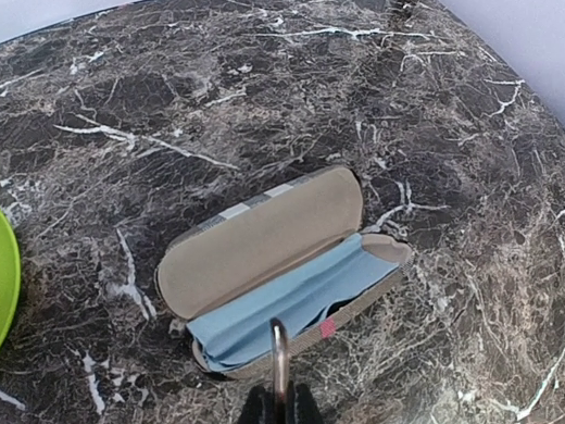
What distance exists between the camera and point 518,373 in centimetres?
25.9

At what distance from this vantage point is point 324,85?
1.215ft

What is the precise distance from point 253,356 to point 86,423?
0.120m

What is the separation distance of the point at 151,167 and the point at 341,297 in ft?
0.576

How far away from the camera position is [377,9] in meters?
0.488

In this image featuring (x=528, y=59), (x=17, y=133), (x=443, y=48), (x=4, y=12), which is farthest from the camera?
(x=528, y=59)

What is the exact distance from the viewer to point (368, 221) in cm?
30.1

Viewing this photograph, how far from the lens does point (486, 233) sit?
0.323 metres

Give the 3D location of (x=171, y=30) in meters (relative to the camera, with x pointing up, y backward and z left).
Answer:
(0.201, -0.369, 0.123)

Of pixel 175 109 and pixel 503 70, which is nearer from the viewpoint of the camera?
pixel 175 109

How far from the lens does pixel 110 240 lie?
0.247m

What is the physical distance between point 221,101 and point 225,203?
108 mm

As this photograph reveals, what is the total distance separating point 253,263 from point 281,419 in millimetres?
168

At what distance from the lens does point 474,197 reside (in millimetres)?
342

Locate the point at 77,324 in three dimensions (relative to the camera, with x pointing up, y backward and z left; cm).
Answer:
(-7.5, -21.4, 13.5)

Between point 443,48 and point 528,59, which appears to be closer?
point 443,48

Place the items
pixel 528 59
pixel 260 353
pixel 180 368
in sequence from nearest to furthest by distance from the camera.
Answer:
pixel 260 353 < pixel 180 368 < pixel 528 59

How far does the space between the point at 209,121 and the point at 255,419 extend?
279 mm

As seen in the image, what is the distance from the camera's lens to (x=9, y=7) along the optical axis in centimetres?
30.6

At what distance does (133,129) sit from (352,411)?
0.912 ft

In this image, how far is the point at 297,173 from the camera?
0.308 metres

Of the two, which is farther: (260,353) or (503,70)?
(503,70)

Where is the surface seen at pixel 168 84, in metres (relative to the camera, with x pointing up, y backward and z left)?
(0.121, -0.329, 0.108)
